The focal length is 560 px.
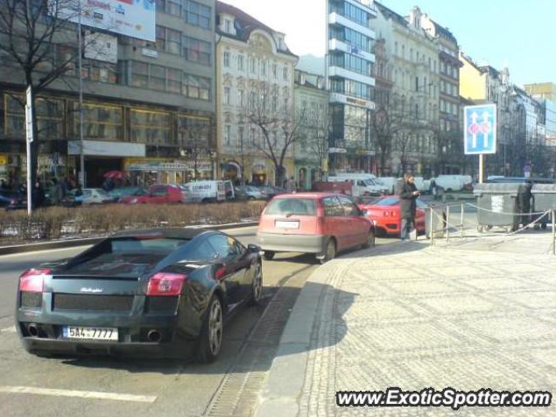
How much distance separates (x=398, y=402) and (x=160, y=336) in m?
2.09

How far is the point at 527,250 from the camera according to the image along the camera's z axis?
12582 mm

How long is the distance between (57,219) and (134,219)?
2.64m

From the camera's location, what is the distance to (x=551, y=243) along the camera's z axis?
44.8ft

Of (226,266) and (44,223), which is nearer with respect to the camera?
(226,266)

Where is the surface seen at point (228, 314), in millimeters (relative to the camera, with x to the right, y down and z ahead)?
(-544, 1172, 6199)

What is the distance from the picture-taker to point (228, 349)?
5.98 metres

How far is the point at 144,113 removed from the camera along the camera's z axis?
153ft

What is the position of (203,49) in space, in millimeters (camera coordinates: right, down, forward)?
(-6898, -14730, 51745)

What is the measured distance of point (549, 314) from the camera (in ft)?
21.3

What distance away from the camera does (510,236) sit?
16083 mm

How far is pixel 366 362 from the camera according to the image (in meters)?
4.97

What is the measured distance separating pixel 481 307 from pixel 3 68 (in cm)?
3708

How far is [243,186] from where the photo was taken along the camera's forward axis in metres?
46.6

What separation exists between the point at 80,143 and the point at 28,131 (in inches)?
838

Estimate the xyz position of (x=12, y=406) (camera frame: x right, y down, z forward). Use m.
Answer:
(-2.09, 1.56, 4.40)

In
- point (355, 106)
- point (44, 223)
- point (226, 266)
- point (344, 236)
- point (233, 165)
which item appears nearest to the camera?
point (226, 266)

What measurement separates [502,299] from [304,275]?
4166mm

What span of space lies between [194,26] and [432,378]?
50.3 m

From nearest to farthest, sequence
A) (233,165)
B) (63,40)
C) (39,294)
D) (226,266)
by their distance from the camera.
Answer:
(39,294) → (226,266) → (63,40) → (233,165)

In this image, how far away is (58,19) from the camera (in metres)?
30.8

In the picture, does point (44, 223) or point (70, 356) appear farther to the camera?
point (44, 223)

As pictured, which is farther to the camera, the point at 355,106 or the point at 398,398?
the point at 355,106
